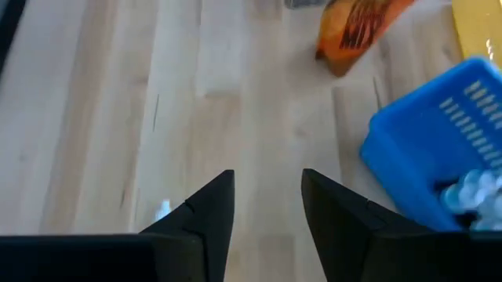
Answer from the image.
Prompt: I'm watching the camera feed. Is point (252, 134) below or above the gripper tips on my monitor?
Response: above

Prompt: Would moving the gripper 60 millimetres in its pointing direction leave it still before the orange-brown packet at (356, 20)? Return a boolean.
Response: true

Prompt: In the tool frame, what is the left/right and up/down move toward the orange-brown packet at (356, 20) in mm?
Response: right: 73, then up: 74

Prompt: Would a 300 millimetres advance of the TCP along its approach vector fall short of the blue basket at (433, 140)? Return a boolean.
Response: false

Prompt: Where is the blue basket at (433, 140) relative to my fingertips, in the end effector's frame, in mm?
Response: right: 157, then down: 26, then forward: 121

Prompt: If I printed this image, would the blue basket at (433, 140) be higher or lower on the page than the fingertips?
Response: higher

